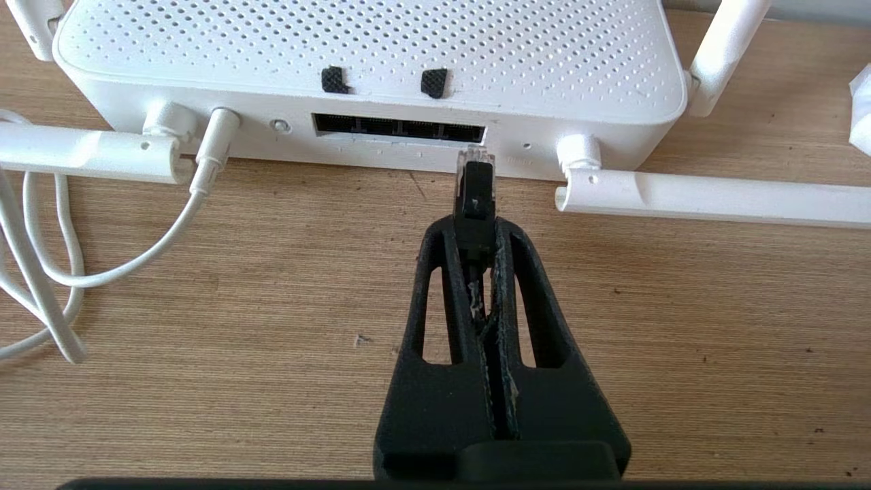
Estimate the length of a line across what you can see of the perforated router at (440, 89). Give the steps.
Real size ≈ 20.3 cm
Edge pixels: (81, 89), (686, 89)
Size in the image = 686 − 81 = 605 px
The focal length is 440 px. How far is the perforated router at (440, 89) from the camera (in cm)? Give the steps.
Distance from the camera = focal length × real size / size in the image = 440 × 20.3 / 605 = 14.8 cm
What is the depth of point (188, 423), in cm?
12.7
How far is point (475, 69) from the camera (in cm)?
14.6
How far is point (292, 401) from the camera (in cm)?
13.2
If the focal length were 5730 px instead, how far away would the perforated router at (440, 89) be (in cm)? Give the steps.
Distance from the camera = focal length × real size / size in the image = 5730 × 20.3 / 605 = 192.3 cm
